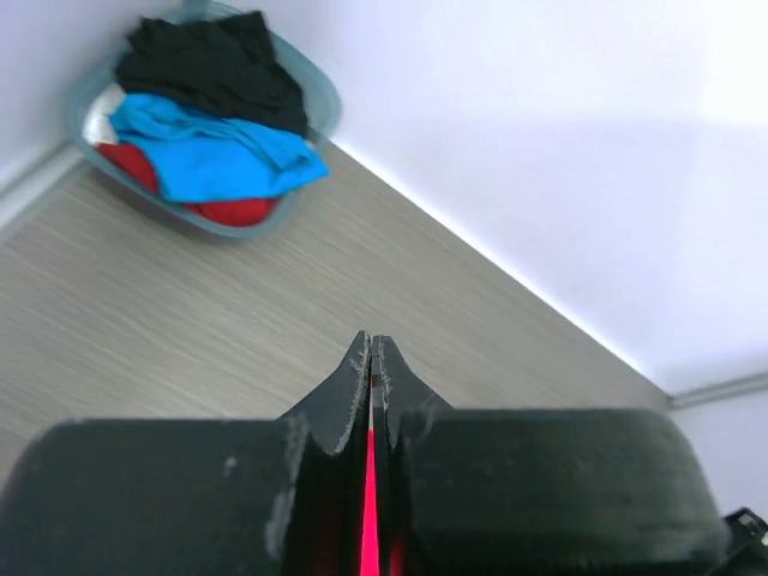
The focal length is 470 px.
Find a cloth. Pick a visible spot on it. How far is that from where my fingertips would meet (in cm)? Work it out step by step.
Where the fingertips would meet: at (374, 348), depth ≈ 14.9 cm
Cloth: at (217, 66), depth ≈ 57.1 cm
Ahead = object depth − fingertip depth = 57.1 − 14.9 = 42.2 cm
Right of the fingertips ≈ -20.1 cm
Down from the fingertips ≈ -29.2 cm
Total distance = √(ahead² + right² + down²) = √(42.2² + (-20.1)² + (-29.2)²) = 55.1 cm
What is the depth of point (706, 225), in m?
0.715
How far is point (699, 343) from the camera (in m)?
0.899
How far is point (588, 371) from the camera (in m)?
0.882
